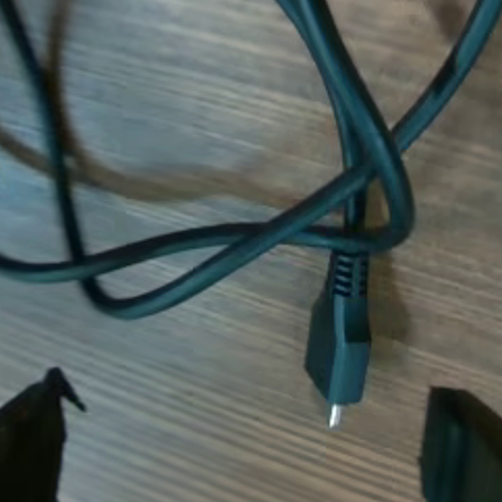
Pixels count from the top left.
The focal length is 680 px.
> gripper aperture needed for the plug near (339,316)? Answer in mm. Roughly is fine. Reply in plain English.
Something like 17 mm.
